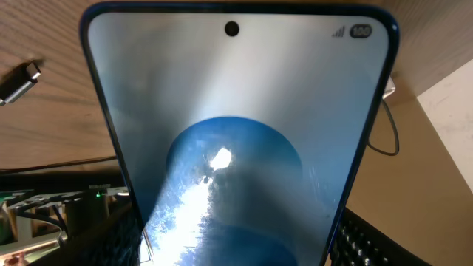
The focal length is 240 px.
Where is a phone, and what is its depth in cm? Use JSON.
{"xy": [240, 85], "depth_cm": 6.6}
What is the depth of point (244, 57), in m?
0.06
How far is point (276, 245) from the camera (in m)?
0.09
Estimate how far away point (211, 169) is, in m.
0.08
